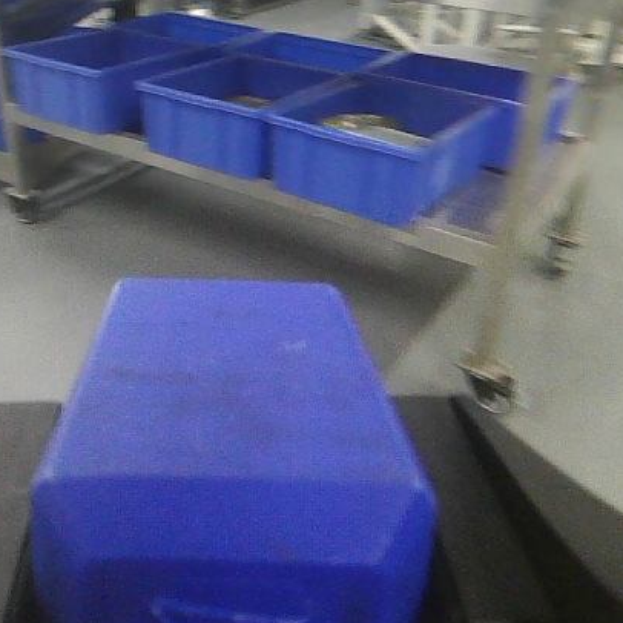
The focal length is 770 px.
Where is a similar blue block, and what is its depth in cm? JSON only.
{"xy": [232, 487], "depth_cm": 8.1}
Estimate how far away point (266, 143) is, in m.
1.570
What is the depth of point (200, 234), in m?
2.303
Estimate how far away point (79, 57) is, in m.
2.090
